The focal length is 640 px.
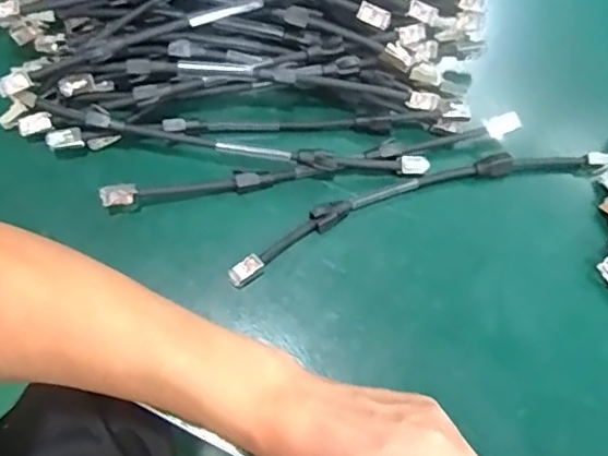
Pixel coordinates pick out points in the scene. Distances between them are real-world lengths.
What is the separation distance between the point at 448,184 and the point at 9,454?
1.467 ft

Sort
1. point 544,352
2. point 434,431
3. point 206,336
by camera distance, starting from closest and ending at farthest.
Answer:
point 434,431, point 206,336, point 544,352

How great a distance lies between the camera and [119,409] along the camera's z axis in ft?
1.980

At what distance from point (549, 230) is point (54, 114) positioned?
0.359 metres

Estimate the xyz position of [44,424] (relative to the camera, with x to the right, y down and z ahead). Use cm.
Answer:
(-23.7, 18.0, 57.4)

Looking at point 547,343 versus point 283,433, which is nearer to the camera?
point 283,433

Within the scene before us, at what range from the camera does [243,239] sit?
17.12 inches

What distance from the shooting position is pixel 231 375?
0.345 m

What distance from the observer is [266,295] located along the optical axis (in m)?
0.433

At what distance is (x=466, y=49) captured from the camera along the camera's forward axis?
49.1 centimetres

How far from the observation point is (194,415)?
349 mm

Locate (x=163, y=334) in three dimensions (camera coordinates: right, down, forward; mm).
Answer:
(-78, 59, 350)

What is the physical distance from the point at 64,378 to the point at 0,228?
0.317 ft

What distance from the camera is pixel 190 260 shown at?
17.09 inches

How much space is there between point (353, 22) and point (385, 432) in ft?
0.960

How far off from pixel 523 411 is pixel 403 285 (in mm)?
110

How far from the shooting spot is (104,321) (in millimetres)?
345

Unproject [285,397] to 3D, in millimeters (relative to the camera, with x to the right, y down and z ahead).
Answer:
(-10, 91, 341)

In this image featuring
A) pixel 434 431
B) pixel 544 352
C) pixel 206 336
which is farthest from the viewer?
pixel 544 352

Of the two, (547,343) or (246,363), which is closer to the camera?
(246,363)

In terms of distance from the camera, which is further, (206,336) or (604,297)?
(604,297)

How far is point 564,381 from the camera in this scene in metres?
0.419

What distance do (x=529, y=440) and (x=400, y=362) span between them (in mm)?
93
